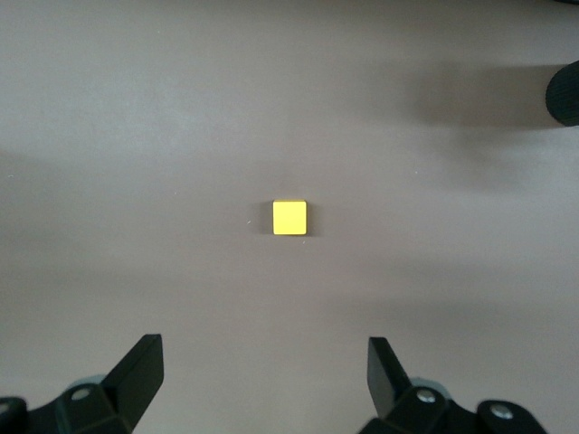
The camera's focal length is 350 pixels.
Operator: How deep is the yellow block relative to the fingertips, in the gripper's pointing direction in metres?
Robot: 0.372 m
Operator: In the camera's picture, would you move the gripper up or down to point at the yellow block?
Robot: Up
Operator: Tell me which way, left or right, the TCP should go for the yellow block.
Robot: Right
